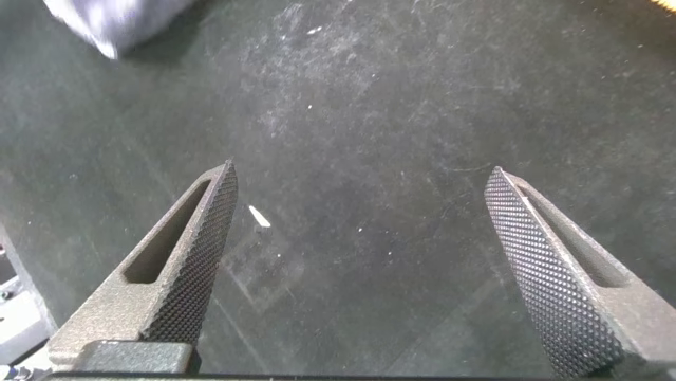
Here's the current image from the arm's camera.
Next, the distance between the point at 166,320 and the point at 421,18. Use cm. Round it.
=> 24 centimeters
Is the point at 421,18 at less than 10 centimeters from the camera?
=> no
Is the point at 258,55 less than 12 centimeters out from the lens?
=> no
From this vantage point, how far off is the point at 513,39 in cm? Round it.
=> 22 centimeters
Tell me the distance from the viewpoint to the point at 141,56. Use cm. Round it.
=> 31 centimeters
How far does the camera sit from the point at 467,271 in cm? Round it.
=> 20 centimeters
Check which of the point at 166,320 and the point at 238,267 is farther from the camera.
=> the point at 238,267
